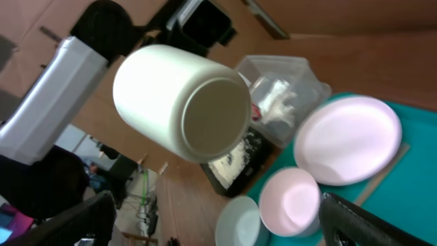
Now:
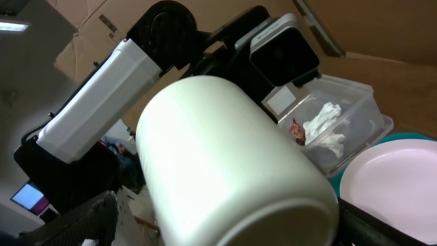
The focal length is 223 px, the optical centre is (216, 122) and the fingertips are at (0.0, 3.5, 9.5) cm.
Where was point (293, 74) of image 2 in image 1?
[214, 34]
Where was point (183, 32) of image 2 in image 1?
[120, 24]
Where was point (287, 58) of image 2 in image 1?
[208, 23]
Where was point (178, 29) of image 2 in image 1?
[115, 22]
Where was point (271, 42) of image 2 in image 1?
[193, 14]
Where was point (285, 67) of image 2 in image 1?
[208, 30]
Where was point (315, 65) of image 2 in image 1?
[230, 26]
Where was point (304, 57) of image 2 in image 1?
[221, 20]
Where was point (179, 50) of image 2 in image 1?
[120, 40]
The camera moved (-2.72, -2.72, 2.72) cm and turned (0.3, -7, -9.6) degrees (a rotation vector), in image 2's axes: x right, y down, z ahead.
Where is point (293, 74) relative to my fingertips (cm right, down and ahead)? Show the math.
Same point in image 1: (214, 34)
Lens distortion: small
Corrected for the turn = (214, 34) rotated by (-0.3, 7, 9.6) degrees = (256, 38)
Disparity in x = 256 - 293 = -37 px
Pixels from centre = 256 - 216 = 40 px
Depth = (focal length × move right - pixels from centre × move ahead) / disparity = (223 × (-2.72) - 40 × 2.72) / (-37) = (-606.56 - 108.8) / (-37) = -715.36 / (-37) = 19.3 cm
Right of the camera = (x - centre x) × depth / focal length = (293 - 216) × 19.3 / 223 = 6.7 cm
Down from the camera = (y - centre y) × depth / focal length = (74 - 122) × 19.3 / 223 = -4.2 cm
Offset = (right, down, depth) - fingertips = (6.7, -4.2, 19.3) - (0.0, 3.5, 9.5) = (6.7, -7.7, 9.8) cm
Would the fingertips close on that exact spot? no
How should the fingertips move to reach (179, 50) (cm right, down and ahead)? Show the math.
Same point in image 1: (120, 40)
Lens distortion: small, but the parallax is too slight for a reliable depth
Depth by eye ≈ 23.4 cm
Right of the camera = (x - centre x) × depth / focal length = (179 - 216) × 23.4 / 223 = -3.9 cm
Down from the camera = (y - centre y) × depth / focal length = (50 - 122) × 23.4 / 223 = -7.6 cm
Offset = (right, down, depth) - fingertips = (-3.9, -7.6, 23.4) - (0.0, 3.5, 9.5) = (-3.9, -11.1, 13.9) cm
Would the fingertips close on that exact spot? no
